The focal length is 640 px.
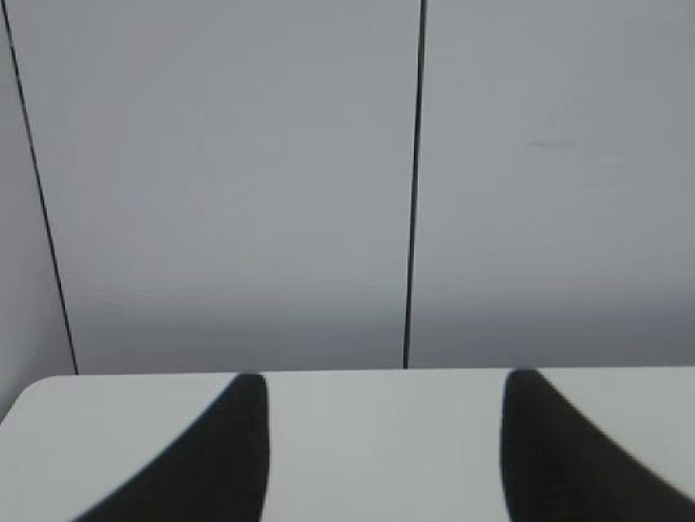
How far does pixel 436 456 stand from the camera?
0.591m

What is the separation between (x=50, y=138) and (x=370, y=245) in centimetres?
34.0

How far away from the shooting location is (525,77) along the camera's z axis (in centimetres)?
62.1

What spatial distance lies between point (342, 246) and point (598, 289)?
0.989ft

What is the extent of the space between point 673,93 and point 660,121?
30 millimetres

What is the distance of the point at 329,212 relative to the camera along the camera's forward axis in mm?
679

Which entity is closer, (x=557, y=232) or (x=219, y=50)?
(x=219, y=50)

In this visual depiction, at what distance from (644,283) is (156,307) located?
55.8 centimetres

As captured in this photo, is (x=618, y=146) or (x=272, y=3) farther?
(x=618, y=146)

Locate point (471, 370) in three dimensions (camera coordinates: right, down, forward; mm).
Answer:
(135, 119, 700)

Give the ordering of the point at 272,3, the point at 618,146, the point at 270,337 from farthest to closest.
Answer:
the point at 270,337 > the point at 618,146 > the point at 272,3

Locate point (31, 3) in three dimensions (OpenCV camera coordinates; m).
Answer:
(-0.287, -0.235, 0.590)

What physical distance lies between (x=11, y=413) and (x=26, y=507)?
0.417 ft

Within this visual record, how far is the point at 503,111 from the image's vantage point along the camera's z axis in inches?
25.03

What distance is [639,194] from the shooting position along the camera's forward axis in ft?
2.247

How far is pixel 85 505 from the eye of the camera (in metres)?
0.546

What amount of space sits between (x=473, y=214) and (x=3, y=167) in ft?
1.525

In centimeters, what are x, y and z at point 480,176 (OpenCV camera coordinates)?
(14.1, -8.9, 66.6)

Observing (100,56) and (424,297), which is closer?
(100,56)

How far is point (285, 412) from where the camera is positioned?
0.642 metres

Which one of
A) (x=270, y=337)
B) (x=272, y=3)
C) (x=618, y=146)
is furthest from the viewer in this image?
(x=270, y=337)

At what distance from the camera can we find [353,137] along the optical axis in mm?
643

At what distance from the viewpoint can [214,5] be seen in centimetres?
58.9
